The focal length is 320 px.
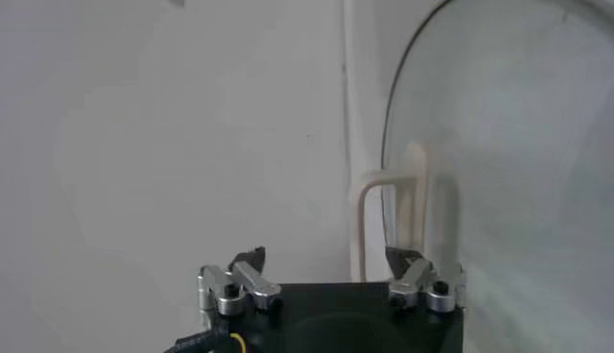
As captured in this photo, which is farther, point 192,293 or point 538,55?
point 192,293

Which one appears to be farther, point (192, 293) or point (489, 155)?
point (192, 293)

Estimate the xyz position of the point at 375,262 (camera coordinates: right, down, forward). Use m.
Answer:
(0.088, 0.111, 0.424)

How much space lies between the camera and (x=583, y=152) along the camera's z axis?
4.62 inches

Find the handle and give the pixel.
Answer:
(389, 216)

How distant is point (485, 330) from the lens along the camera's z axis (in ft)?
0.612

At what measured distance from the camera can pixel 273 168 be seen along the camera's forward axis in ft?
1.782

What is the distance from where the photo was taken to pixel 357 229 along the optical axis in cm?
23.6

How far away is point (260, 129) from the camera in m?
0.526

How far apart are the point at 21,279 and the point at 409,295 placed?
2.243 feet

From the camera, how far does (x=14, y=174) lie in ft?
1.653

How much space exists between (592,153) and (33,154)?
671 mm

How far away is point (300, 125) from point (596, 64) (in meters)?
0.439

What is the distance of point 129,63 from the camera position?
1.590ft

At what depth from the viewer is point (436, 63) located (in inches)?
8.26

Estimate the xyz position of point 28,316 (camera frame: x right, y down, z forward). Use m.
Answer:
(-0.504, 0.244, 0.559)

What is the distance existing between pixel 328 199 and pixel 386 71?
285 millimetres

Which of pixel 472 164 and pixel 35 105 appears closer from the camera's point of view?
pixel 472 164
